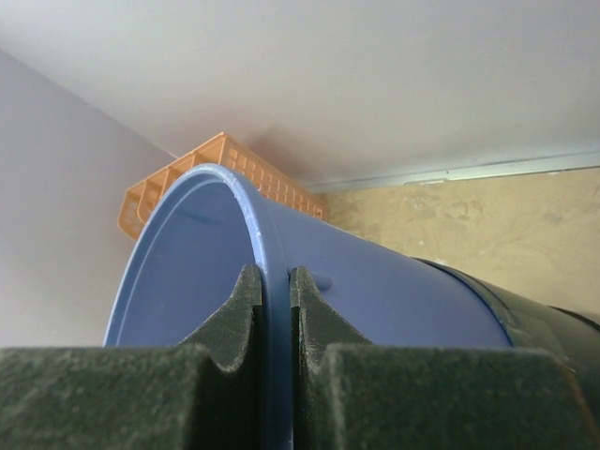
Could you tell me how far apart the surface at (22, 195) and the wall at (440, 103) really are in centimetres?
About 73.9 centimetres, straight-line.
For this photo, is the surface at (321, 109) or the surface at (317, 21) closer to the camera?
Should be the surface at (317, 21).
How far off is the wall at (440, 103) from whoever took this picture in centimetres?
54.6 centimetres from the camera.
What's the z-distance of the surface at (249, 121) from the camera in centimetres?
Around 71.6 centimetres.
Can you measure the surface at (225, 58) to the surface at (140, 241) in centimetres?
I get 37.5 centimetres.
